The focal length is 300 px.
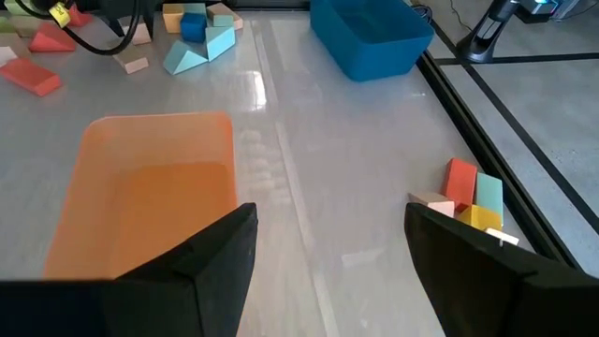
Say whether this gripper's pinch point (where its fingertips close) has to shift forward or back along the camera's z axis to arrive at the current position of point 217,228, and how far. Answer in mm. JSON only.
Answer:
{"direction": "back", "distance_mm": 26}

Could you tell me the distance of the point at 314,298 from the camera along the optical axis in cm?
26.8

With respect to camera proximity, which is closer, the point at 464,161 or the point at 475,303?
the point at 475,303

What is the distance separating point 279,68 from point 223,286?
41.3cm

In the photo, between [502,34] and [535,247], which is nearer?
[535,247]

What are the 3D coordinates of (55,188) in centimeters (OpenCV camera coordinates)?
(-24.3, 1.9, 30.2)

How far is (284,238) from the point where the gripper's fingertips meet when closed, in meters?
0.196

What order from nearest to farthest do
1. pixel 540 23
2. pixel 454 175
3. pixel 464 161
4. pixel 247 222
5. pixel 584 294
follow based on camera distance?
1. pixel 584 294
2. pixel 247 222
3. pixel 454 175
4. pixel 464 161
5. pixel 540 23

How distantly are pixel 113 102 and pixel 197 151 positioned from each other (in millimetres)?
152

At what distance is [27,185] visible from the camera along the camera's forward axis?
0.983 feet

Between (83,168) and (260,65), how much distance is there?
0.909 feet

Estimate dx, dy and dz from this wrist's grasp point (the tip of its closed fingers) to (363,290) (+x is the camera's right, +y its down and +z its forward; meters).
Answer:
(0.049, 0.092, 0.168)

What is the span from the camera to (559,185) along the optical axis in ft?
4.825

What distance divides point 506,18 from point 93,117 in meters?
2.388

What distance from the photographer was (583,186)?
1.485 m

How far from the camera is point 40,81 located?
366 mm

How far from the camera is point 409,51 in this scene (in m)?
0.426

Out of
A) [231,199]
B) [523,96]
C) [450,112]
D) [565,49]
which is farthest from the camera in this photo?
[565,49]

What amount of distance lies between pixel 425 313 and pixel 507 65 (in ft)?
7.821

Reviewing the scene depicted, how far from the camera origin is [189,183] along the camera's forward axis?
319 mm

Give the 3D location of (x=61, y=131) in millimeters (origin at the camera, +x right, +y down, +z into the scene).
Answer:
(-269, -43, 342)

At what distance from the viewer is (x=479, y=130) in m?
0.396

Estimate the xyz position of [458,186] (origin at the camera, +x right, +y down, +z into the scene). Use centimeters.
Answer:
(17.6, 1.9, 33.6)

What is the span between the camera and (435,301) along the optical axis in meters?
0.086

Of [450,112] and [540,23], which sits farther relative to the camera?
[540,23]

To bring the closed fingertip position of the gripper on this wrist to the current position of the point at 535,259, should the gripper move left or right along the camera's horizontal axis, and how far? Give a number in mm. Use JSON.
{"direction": "right", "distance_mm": 40}

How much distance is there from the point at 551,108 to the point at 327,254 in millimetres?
2205
